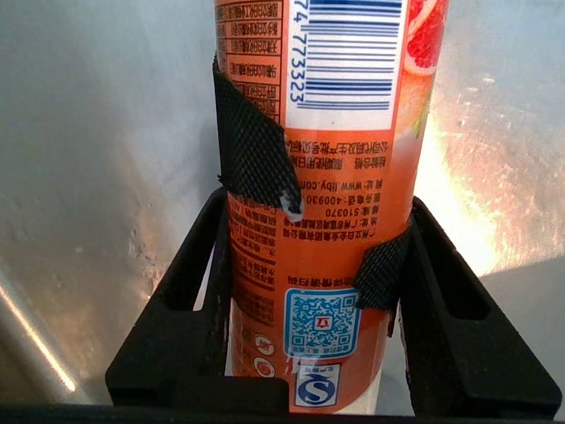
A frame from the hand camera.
From the viewpoint of this photo, the bottle located at <332, 147> is 7.7 cm away.
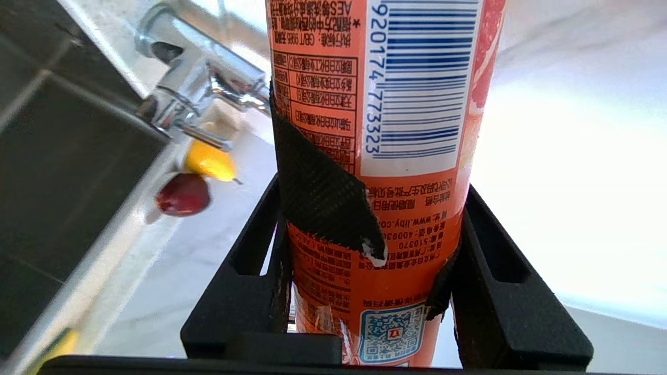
From the viewpoint of this photo, the orange bottle located at <400, 157> is 7.6 cm away.
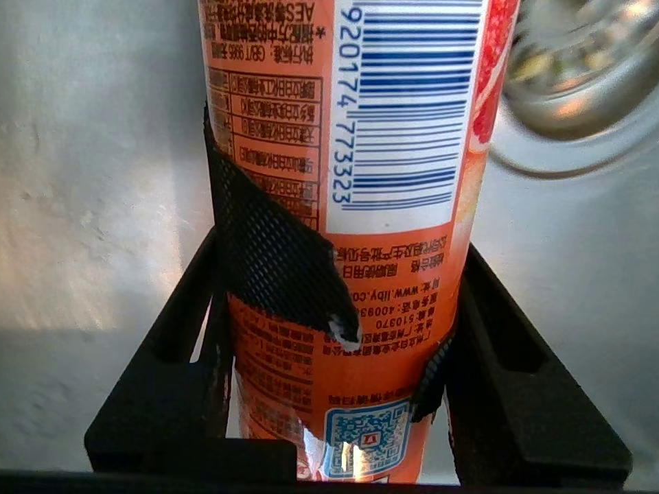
From the viewpoint of this photo, the orange bottle located at <344, 205> is 7.5 cm away.
